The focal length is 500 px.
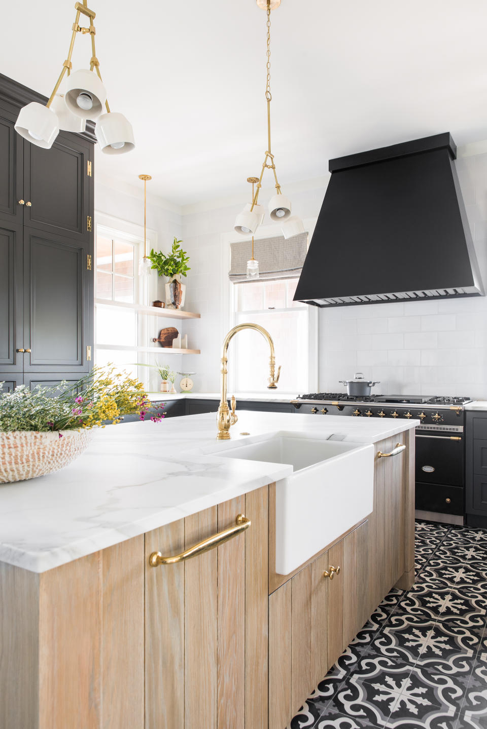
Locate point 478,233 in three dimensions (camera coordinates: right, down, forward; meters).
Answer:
(1.84, -1.03, 3.91)

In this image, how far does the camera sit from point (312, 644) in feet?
4.80

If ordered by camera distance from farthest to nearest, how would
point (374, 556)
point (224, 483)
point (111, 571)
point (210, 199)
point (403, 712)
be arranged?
point (210, 199) → point (374, 556) → point (403, 712) → point (224, 483) → point (111, 571)

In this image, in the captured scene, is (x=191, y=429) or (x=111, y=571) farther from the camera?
(x=191, y=429)

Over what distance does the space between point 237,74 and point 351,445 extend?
2.38 meters

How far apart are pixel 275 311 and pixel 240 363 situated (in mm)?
685

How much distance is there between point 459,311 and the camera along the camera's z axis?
396 cm

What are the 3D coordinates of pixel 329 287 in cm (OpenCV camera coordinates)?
(70, -63, 404)

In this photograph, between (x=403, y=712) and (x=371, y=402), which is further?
(x=371, y=402)

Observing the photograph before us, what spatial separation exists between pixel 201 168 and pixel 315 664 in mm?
3953

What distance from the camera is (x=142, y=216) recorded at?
16.2ft

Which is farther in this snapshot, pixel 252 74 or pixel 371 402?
pixel 371 402

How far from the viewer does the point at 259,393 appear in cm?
502

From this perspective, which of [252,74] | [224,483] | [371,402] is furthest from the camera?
[371,402]

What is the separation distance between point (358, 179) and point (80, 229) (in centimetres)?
225

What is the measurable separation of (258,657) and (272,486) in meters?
0.40

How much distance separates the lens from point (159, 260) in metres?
4.99

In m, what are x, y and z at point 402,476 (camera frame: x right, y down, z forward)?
(0.74, 0.52, 2.31)

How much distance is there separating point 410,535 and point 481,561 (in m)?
0.74

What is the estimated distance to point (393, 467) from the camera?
7.13ft

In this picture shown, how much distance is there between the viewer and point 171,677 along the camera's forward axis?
91cm

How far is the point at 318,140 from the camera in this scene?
12.6ft

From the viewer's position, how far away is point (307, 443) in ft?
6.61
